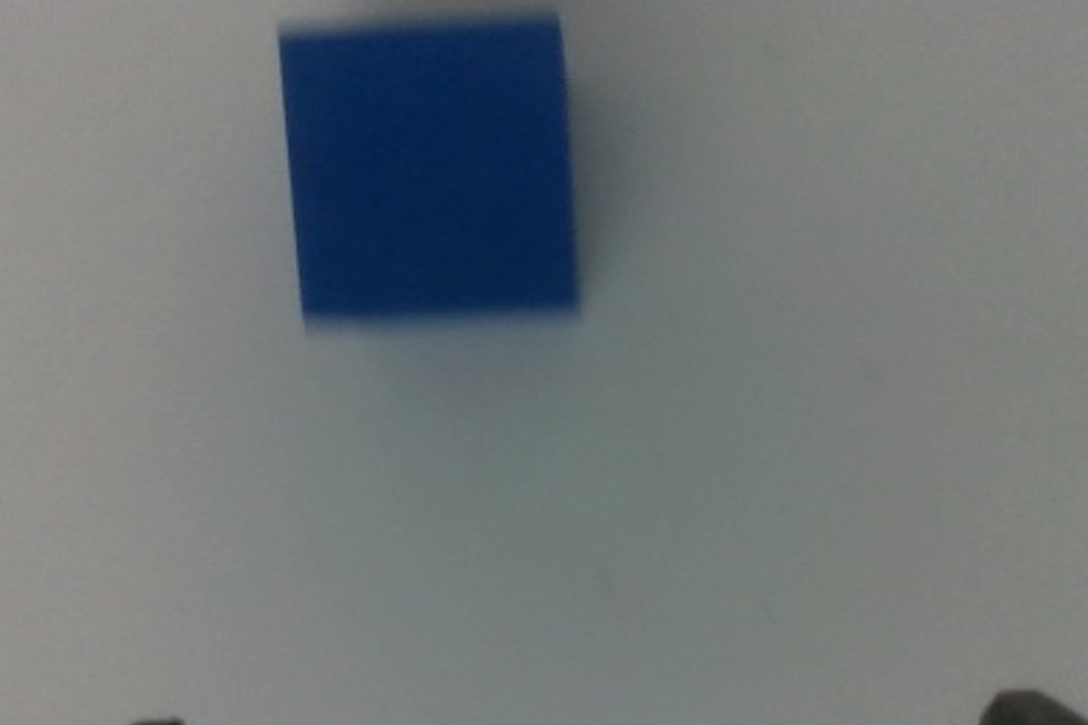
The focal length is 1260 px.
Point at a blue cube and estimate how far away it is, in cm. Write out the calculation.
Pixel: (423, 104)
Endpoints: (293, 178), (569, 161)
Span in pixels = √((569 - 293)² + (178 - 161)²) = 277 px
Physical span ≈ 4.8 cm
Distance = focal length · physical span / span in pixels = 1260 · 4.8 / 277 = 21.8 cm
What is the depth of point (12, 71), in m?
0.262
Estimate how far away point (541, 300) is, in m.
0.221
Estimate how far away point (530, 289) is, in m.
0.221
